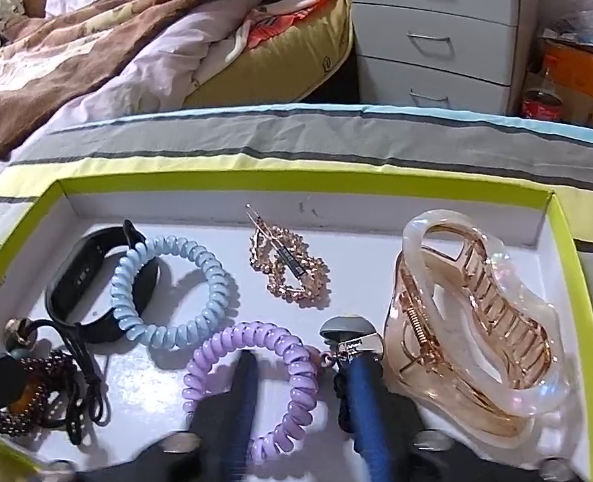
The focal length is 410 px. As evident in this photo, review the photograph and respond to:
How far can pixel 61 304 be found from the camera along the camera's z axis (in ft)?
0.586

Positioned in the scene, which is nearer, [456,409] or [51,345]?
[456,409]

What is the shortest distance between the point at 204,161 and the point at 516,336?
0.216 meters

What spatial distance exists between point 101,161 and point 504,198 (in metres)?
0.278

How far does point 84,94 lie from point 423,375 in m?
0.653

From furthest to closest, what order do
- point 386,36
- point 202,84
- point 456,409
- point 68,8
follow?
point 68,8 → point 386,36 → point 202,84 → point 456,409

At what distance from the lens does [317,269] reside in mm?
180

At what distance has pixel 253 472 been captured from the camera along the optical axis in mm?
127

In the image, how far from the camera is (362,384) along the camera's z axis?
10.3 centimetres

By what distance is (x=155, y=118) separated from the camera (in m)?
0.326

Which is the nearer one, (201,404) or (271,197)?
(201,404)

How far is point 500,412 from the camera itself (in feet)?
0.358

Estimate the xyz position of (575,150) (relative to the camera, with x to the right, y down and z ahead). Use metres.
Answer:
(0.187, -0.063, 0.227)

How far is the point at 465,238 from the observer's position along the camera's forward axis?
15.0 centimetres

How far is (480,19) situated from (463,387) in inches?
32.59

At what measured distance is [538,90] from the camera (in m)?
0.815

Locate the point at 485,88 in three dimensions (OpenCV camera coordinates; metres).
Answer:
(0.412, -0.339, 0.797)

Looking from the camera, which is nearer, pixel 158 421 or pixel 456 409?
pixel 456 409

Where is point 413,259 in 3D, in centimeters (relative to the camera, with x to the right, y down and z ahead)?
(4.1, 0.6, 14.2)

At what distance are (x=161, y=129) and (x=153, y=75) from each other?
344 mm

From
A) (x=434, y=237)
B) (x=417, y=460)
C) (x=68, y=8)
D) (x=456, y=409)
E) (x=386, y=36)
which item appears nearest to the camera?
(x=417, y=460)

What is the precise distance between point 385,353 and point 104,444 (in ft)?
0.383

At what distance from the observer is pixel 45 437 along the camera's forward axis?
0.140 meters
